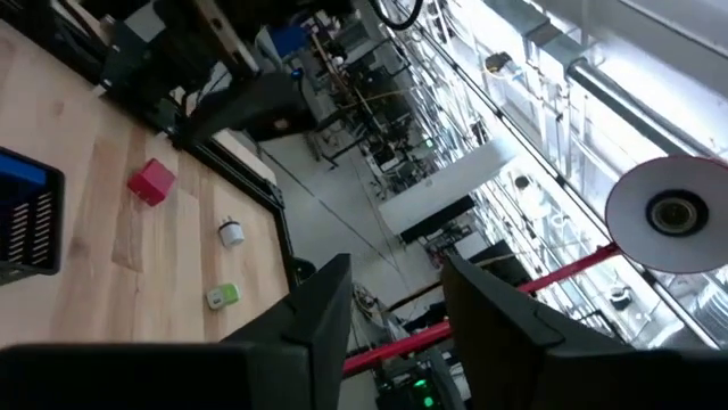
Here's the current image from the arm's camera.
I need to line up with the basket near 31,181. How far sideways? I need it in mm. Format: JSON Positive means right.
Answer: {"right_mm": -287}
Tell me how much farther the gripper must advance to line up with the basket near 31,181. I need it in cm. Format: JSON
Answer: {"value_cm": 19.6}
